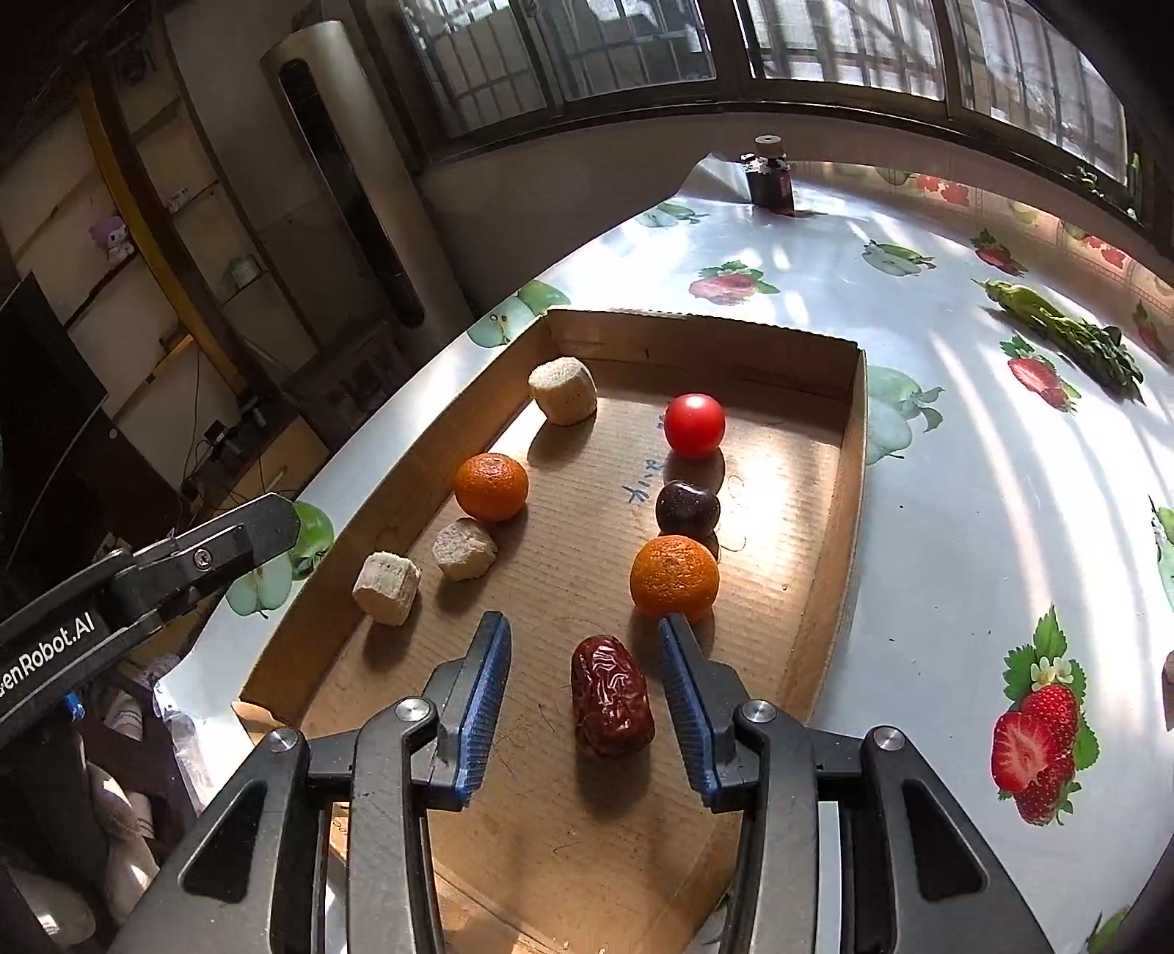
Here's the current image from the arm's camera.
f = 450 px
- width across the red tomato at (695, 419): 3 centimeters
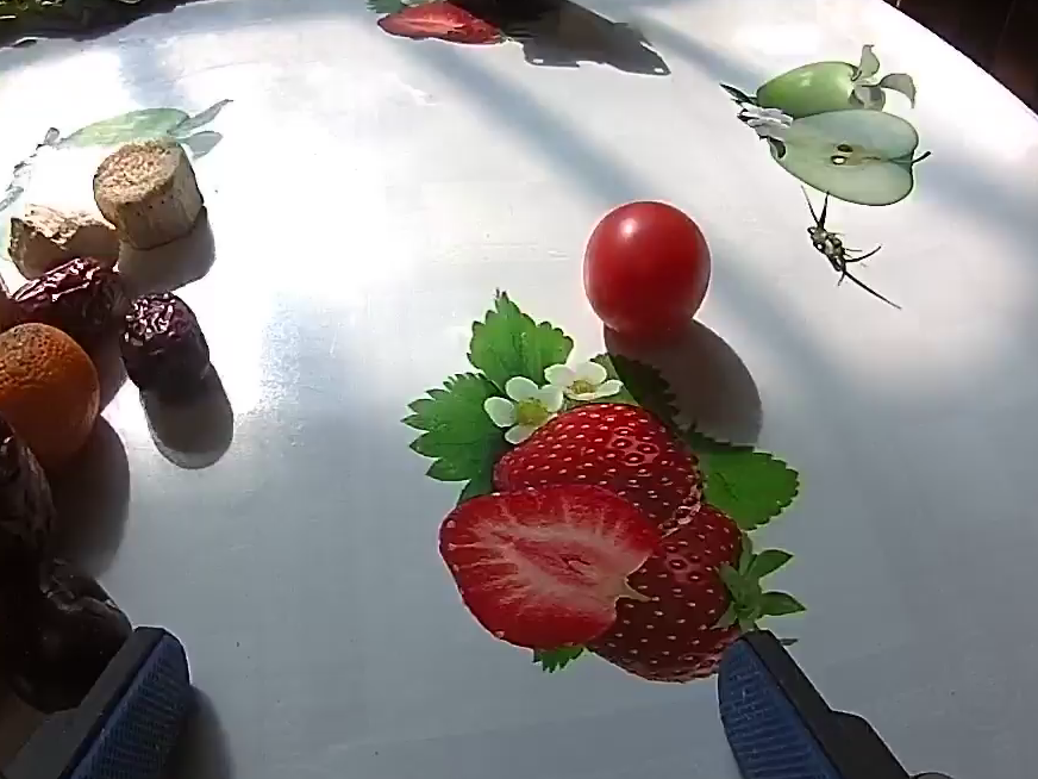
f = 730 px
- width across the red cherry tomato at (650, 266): 3 centimeters
